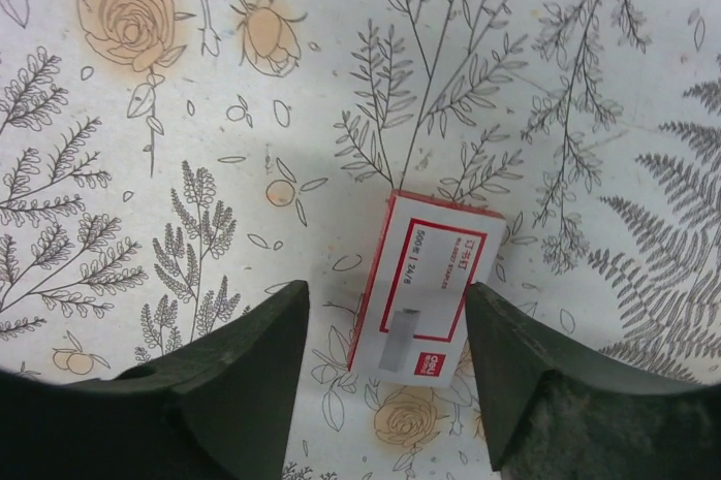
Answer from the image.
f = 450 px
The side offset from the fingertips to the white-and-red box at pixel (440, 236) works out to 2 cm to the right.
